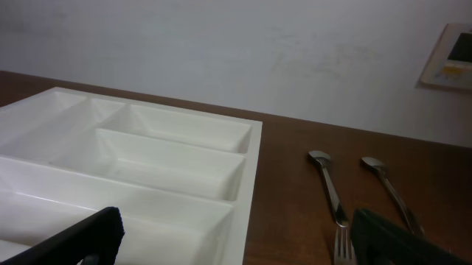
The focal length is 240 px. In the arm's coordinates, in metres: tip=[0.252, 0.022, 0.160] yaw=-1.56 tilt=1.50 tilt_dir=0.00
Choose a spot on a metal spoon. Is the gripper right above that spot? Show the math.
Metal spoon: at (374, 164)
Spot straight below the gripper: below the picture
Gap right in the picture: about 0.288 m
Gap up in the picture: about 0.304 m
Picture right, in the arm's axes = (cos(yaw), sin(yaw)) = (cos(-1.56), sin(-1.56)) = (0.011, -1.000)
Picture up, in the arm's axes = (-sin(yaw), cos(yaw)) = (1.000, 0.011)
Move = gap right * picture right + gap up * picture up = 0.288 * (0.011, -1.000) + 0.304 * (1.000, 0.011) = (0.307, -0.285) m
Goal = tip + move = (0.252, 0.022) + (0.307, -0.285) = (0.559, -0.263) m
Length of the move = sqrt(0.307^2 + (-0.285)^2) = 0.419 m
Lined up (within 0.02 m)? 0.419 >= 0.02, so no
